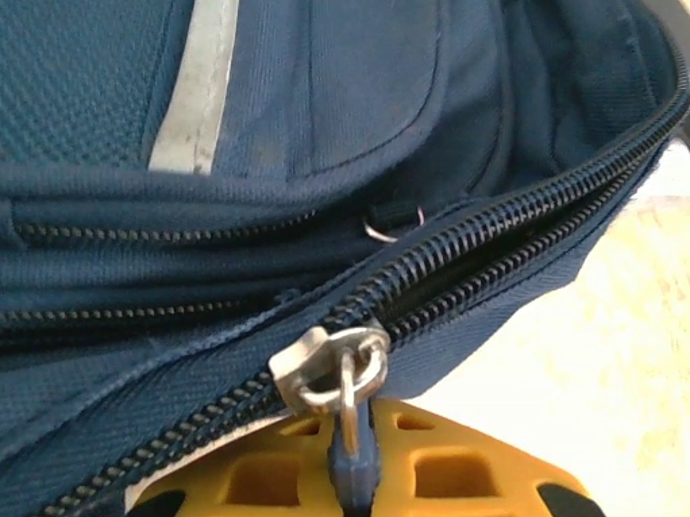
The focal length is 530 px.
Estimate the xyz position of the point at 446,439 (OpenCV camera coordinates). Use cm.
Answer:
(1.4, 2.5, 7.5)

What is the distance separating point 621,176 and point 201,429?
9.5cm

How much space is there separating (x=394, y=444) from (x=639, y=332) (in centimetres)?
23.2

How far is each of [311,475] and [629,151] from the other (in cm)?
9.2

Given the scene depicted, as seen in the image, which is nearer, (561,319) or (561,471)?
(561,471)

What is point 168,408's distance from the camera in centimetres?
7.7

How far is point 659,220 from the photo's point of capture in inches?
11.79

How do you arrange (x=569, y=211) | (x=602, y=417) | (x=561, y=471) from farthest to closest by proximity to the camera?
(x=602, y=417), (x=569, y=211), (x=561, y=471)

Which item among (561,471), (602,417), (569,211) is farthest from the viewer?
(602,417)

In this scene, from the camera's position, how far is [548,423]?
0.714ft

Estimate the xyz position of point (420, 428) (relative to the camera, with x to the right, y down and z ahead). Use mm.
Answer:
(11, 25, 80)

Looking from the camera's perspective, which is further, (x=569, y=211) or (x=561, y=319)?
(x=561, y=319)

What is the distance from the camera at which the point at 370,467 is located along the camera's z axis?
2.50 inches

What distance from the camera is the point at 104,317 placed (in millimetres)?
109

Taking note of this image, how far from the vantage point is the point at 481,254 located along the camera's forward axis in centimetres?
9.2

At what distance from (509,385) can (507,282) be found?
134 millimetres

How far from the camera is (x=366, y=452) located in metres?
0.064

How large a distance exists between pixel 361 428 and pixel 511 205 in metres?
0.048

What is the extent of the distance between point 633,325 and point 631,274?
0.028m

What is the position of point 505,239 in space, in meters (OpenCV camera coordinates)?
(0.029, -0.003, 0.094)

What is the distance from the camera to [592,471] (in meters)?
0.219

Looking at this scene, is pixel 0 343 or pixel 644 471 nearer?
pixel 0 343

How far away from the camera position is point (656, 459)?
0.776 ft
